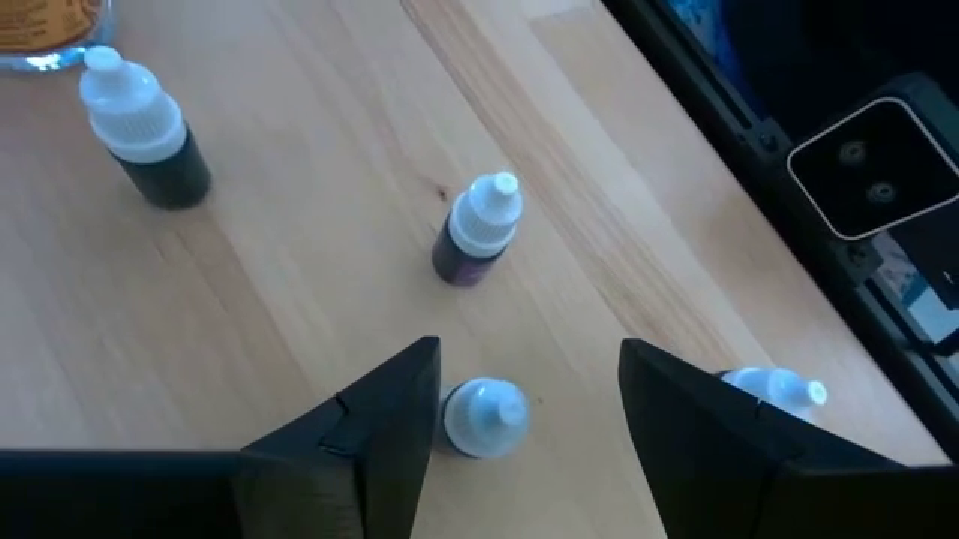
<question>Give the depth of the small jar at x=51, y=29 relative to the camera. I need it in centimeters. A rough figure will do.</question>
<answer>Roughly 13cm.</answer>
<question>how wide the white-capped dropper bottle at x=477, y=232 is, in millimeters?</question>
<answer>Around 17mm across.</answer>
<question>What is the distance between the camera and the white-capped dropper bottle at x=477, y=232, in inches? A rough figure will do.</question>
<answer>5in, roughly.</answer>
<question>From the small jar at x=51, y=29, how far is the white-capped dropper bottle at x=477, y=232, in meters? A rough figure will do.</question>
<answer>Roughly 0.13m in a straight line.</answer>
